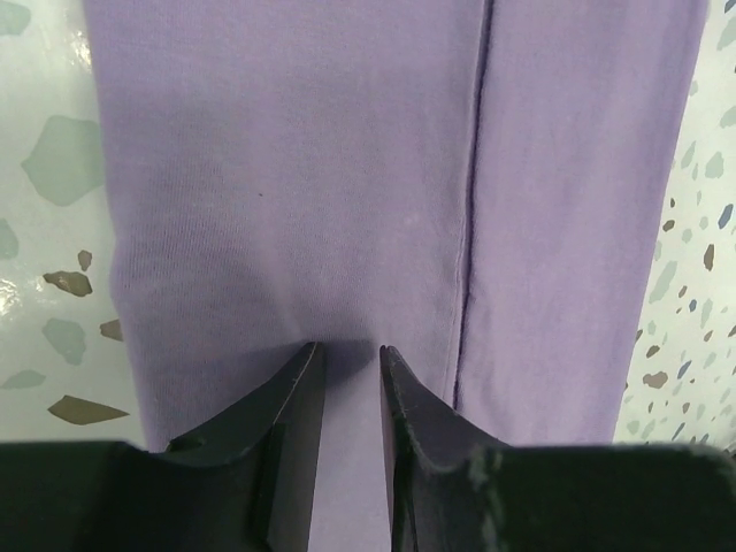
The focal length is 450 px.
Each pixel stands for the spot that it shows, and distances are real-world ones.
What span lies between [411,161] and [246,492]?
114 millimetres

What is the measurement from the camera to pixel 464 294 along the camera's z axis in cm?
17.2

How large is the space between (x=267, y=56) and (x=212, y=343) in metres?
0.08

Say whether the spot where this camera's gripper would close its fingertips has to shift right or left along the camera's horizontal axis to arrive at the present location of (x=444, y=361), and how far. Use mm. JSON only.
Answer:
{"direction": "right", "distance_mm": 35}

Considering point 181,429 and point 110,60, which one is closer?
point 110,60

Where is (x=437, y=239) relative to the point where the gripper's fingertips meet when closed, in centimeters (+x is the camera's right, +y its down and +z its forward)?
(3.0, -3.9, 1.1)

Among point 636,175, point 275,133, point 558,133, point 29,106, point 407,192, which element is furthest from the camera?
point 636,175

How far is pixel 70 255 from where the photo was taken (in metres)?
0.11

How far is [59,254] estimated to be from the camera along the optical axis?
0.357 ft

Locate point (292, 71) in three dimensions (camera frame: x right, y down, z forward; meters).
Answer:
(-0.023, -0.057, 0.122)

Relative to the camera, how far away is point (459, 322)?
0.572ft

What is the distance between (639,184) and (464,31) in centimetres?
11.9

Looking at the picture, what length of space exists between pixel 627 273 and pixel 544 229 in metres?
0.07

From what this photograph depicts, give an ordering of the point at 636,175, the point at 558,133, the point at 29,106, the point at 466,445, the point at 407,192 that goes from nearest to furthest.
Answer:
1. the point at 466,445
2. the point at 29,106
3. the point at 407,192
4. the point at 558,133
5. the point at 636,175

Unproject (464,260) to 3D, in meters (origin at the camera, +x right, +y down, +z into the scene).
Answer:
(0.033, -0.007, 0.167)

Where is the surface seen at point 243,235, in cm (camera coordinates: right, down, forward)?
(-3.7, -1.3, 12.7)

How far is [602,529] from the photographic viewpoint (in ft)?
0.10

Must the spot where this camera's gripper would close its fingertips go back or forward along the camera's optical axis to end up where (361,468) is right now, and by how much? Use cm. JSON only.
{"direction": "forward", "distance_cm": 2.7}

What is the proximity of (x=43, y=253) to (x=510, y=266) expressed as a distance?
0.501 feet

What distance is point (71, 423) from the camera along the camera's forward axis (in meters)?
0.12

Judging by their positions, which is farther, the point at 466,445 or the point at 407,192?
the point at 407,192

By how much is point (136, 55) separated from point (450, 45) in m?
0.09

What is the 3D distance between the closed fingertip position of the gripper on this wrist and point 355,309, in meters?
0.01

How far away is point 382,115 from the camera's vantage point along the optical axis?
13.8cm

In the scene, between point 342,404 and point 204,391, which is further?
point 342,404

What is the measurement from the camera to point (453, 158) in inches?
6.03

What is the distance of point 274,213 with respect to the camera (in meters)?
0.13
